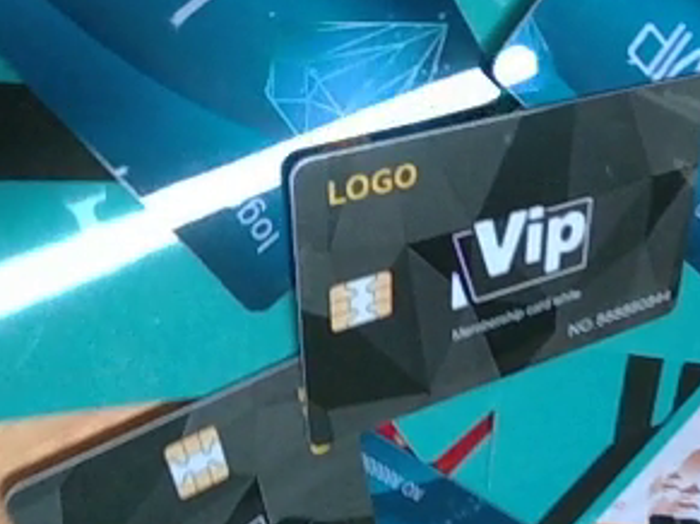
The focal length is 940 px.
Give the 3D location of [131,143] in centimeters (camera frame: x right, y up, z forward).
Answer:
(-2.8, 1.6, 12.7)

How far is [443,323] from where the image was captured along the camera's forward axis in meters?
0.165

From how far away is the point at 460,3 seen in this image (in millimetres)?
141

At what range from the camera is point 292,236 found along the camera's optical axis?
0.144 meters

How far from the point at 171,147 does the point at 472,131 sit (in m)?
0.048

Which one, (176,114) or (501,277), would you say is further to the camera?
(501,277)

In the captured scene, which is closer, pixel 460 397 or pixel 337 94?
pixel 337 94

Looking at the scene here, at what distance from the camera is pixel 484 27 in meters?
0.145

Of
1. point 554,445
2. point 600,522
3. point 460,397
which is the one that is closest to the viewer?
point 460,397

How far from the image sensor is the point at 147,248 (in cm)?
13.5

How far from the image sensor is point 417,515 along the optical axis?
187mm

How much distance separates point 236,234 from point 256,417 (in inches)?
1.29

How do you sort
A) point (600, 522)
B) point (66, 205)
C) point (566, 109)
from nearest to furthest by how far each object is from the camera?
point (66, 205), point (566, 109), point (600, 522)

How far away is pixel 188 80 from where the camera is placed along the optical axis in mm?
126

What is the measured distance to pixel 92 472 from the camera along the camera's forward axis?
14.6cm

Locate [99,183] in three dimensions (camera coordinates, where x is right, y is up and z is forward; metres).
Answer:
(-0.032, 0.010, 0.127)

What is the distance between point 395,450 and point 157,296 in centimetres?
5.9

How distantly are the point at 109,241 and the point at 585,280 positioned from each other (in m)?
0.090

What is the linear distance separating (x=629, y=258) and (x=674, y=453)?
7.4cm

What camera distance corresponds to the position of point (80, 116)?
0.122 m

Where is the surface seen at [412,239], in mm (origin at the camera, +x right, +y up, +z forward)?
(10, 4, 154)

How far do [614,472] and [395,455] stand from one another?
69mm
